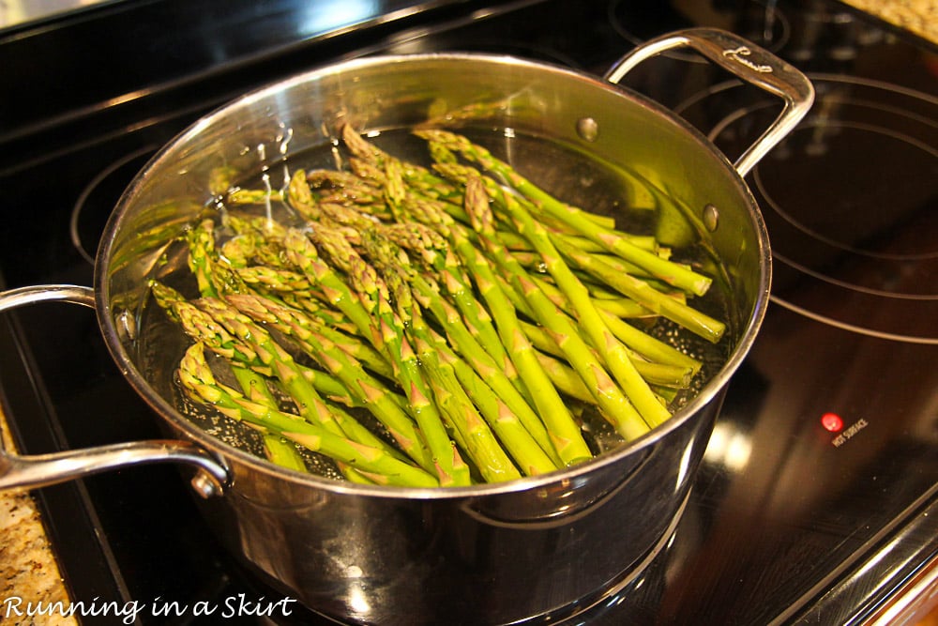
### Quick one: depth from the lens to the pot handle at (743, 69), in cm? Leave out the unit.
53.8

